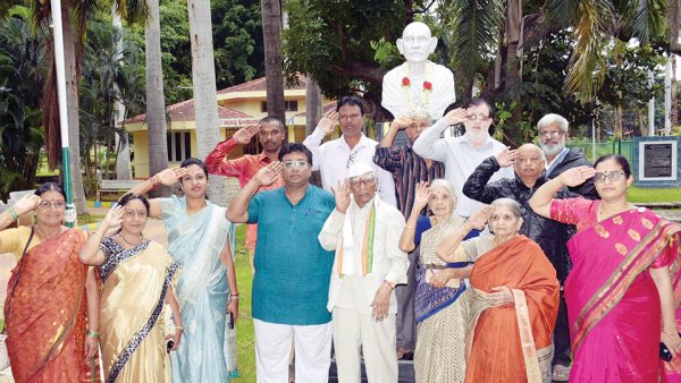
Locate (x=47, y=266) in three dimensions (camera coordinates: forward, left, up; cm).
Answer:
(403, 167, -43)

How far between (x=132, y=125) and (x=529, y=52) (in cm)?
1832

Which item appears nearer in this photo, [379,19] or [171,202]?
[171,202]

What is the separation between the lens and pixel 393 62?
1500cm

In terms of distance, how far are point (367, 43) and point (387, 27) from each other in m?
0.77

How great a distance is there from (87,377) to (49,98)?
1249cm

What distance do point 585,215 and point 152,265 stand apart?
8.36 feet

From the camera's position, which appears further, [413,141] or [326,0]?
[326,0]

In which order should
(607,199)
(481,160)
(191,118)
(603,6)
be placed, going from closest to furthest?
(607,199), (481,160), (603,6), (191,118)

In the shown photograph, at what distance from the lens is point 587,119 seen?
16578mm

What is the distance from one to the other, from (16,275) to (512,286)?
2830mm

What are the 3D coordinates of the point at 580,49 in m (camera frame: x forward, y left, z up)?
(9.94, -3.37, 2.00)

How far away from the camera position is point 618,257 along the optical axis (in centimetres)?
387

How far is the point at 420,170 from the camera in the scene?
4.85 meters

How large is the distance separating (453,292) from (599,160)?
1.15 m

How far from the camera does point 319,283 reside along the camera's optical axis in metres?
4.31

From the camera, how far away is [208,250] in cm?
449

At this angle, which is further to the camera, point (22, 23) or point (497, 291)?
point (22, 23)

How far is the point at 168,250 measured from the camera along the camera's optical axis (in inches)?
177

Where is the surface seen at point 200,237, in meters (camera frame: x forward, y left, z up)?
(4.49, 0.89, -0.29)

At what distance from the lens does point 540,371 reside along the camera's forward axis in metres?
3.98

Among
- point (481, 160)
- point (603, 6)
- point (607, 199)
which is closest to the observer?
point (607, 199)

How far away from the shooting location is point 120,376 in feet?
13.6
